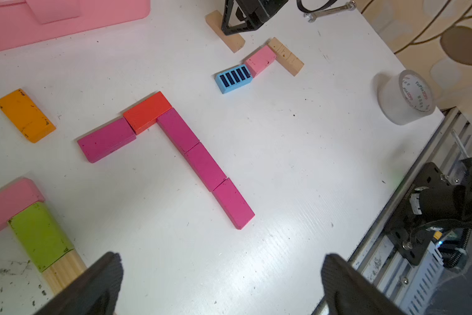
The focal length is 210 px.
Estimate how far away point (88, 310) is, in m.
0.073
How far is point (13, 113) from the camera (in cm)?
23.6
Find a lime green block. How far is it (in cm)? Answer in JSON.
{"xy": [39, 234], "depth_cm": 21.1}
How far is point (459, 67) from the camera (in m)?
0.469
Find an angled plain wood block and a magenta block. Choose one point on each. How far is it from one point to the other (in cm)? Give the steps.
Angled plain wood block: at (285, 56), depth ≈ 37.7 cm
Magenta block: at (106, 139), depth ≈ 25.6 cm
Difference in the image plane ≈ 29.5 cm
Depth difference = 37.7 - 25.6 = 12.1 cm
Straight-line distance = √(difference in the image plane² + depth difference²) = √(29.5² + 12.1²) = 31.9 cm
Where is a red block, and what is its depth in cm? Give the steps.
Location: (147, 111)
Opposite edges: (129, 124), (166, 99)
Size in the image = √((166 - 129)² + (124 - 99)²) = 45 px
Real size ≈ 5.8 cm
Distance from the camera = focal length × real size / size in the image = 210 × 5.8 / 45 = 27.1 cm
